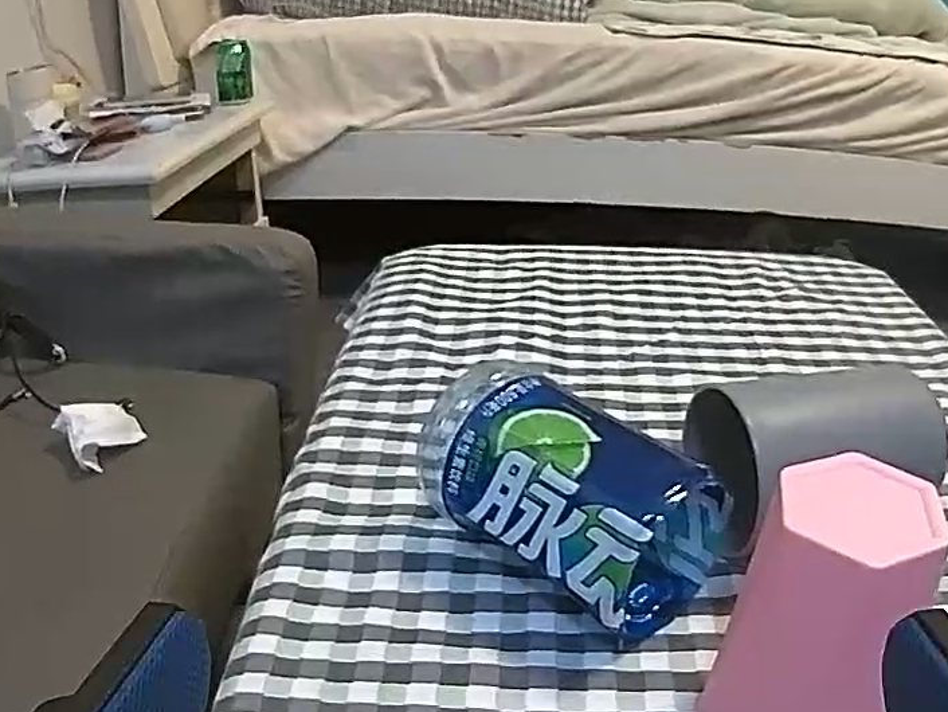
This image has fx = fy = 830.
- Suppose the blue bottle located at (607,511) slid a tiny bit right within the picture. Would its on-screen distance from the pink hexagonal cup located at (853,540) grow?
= no
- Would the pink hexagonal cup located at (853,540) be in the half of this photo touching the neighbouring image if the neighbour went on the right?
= yes
